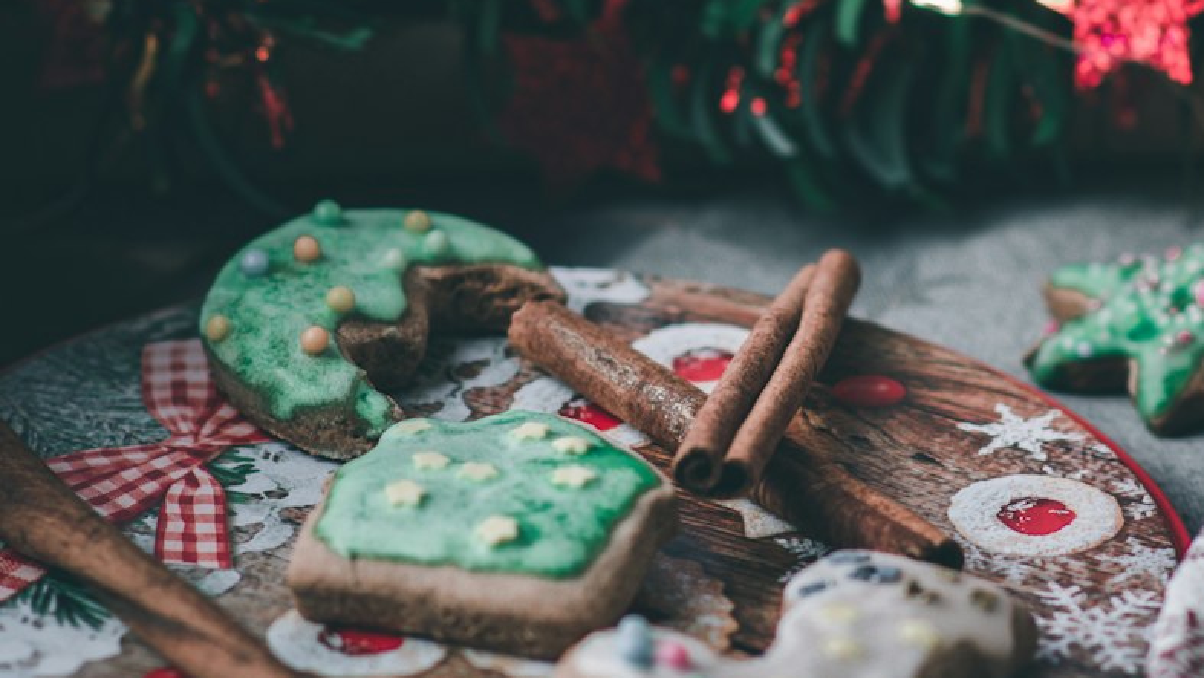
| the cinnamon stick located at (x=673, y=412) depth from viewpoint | 62.1 centimetres |
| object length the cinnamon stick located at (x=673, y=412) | 8.6 centimetres |
